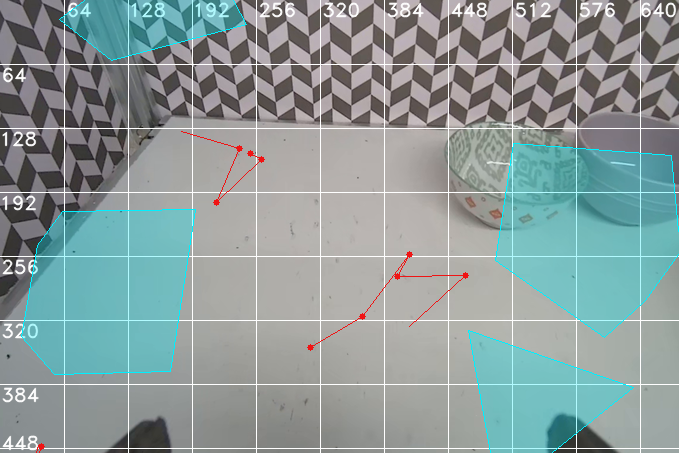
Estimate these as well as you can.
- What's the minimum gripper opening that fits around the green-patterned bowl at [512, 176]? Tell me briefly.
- That'd be about 12.1 cm.
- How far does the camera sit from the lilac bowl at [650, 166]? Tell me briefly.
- 39.8 cm, roughly.
